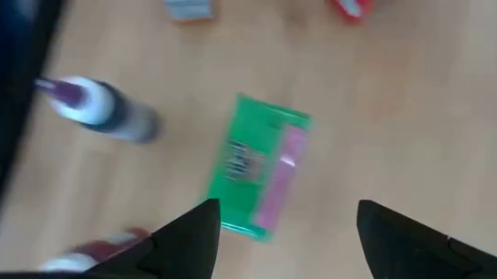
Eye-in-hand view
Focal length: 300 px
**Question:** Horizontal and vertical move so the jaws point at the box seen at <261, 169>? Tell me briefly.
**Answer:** Adjust 0.5 in left and 0.0 in up.

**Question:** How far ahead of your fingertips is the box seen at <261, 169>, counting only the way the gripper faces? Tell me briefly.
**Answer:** Approximately 1.6 in.

